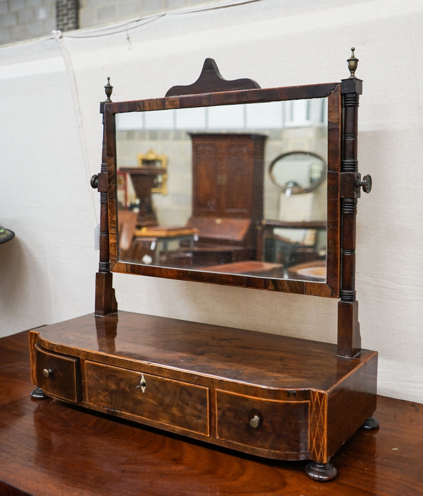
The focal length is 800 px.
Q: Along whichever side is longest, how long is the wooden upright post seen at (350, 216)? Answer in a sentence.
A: The true length of the wooden upright post seen at (350, 216), not its pixel size, is 435 mm.
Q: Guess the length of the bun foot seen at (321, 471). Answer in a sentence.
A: The longest measurement of the bun foot seen at (321, 471) is around 42 mm.
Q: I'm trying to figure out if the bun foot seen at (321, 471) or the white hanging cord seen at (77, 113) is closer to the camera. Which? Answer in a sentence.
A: Looking at the bun foot seen at (321, 471) and the white hanging cord seen at (77, 113), the camera sits closer to the bun foot.
